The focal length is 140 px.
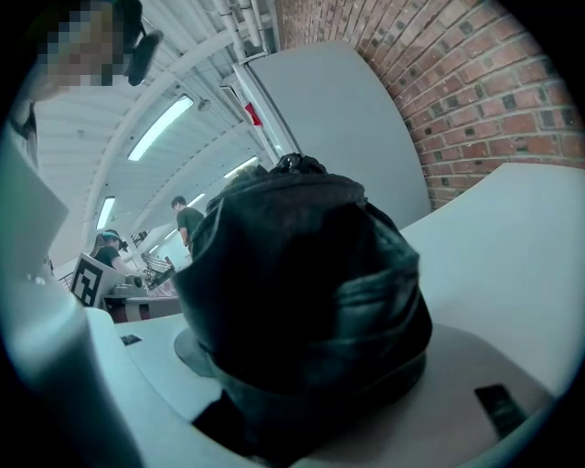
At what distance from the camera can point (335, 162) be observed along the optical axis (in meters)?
0.447

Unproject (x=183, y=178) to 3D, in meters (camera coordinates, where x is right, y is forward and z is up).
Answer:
(-3.011, 3.022, 1.536)

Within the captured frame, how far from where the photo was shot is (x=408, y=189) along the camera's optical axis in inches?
18.45

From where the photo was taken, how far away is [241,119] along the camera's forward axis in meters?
2.341

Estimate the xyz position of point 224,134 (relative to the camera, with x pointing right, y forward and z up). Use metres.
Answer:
(-1.551, 2.502, 2.246)

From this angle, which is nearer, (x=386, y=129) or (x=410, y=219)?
(x=386, y=129)

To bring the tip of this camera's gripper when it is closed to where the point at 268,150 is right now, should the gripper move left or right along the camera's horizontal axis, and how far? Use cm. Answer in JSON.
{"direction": "left", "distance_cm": 18.0}

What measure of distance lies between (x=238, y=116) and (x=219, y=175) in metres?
2.456

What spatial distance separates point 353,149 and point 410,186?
0.988ft

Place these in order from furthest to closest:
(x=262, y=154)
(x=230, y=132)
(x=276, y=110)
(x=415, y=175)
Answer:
(x=262, y=154), (x=230, y=132), (x=415, y=175), (x=276, y=110)

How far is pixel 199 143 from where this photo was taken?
7.596 ft

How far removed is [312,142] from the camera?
0.429 meters

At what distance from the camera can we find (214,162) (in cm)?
332.8

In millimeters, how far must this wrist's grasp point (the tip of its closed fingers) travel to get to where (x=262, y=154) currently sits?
5302

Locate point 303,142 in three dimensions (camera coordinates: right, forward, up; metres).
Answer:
(0.036, 0.429, 0.325)

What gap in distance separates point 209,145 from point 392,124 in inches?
140.04

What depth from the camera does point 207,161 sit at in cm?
307.0

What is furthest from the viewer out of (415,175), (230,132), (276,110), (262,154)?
(262,154)

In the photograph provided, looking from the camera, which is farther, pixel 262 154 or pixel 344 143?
pixel 262 154

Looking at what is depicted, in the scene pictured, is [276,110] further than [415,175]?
No

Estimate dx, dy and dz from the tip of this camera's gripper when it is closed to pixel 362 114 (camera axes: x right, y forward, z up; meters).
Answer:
(0.270, 0.288, 0.513)

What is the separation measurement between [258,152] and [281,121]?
469.8 cm

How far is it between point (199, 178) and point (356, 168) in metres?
4.665

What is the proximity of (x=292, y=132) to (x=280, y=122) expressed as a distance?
0.193ft

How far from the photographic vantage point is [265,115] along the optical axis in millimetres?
398

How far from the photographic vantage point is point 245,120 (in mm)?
2247
